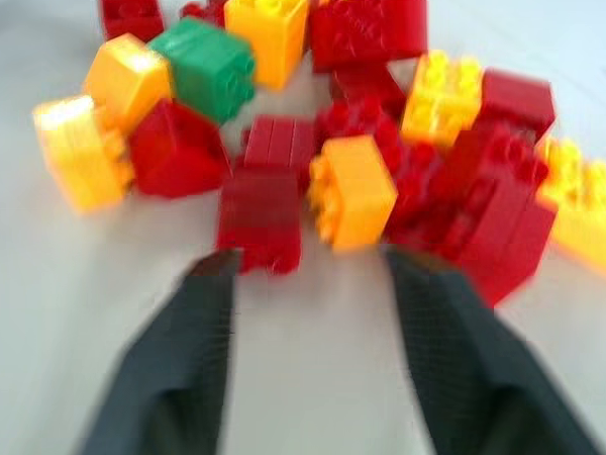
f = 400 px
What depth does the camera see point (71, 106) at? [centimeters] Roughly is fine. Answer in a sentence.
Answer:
The z-distance from the camera to point (71, 106) is 15cm.
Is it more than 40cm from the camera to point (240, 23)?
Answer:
no
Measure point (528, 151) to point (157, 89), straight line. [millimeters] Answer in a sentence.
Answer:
As the crow flies, point (528, 151) to point (157, 89) is 152mm.
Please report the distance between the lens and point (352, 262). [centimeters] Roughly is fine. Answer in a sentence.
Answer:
From the viewpoint of this photo, point (352, 262) is 16cm away.
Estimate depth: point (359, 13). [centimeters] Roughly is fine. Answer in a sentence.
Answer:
The camera is separated from point (359, 13) by 20cm.
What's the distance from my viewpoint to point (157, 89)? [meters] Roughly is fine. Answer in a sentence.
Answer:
In camera coordinates, point (157, 89) has a depth of 0.17m.
